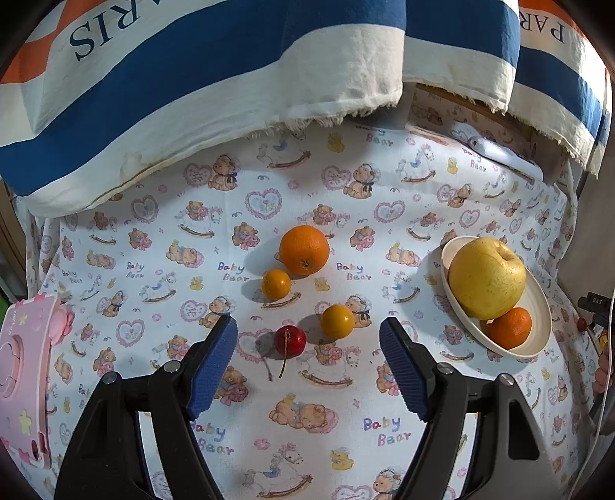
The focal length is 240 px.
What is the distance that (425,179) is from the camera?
8.50 inches

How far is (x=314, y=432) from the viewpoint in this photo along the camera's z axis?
0.14 meters

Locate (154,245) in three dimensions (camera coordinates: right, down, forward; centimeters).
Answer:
(-18.0, -1.3, 24.0)

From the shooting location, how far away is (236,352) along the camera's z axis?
181mm

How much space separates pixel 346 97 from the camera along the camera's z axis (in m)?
0.09

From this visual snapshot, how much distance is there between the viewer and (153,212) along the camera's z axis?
8.33 inches

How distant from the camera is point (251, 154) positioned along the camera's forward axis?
196mm

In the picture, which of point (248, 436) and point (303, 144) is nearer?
point (248, 436)

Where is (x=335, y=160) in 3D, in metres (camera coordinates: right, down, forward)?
(0.027, -0.089, 0.204)

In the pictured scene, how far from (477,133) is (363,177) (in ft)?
0.87

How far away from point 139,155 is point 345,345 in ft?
0.75

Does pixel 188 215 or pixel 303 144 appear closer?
pixel 303 144

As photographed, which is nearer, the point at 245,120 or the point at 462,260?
the point at 245,120

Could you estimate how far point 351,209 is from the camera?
0.24m

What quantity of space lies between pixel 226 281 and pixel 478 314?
0.850ft

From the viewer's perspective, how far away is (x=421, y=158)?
0.668 ft

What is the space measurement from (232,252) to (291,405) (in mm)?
172
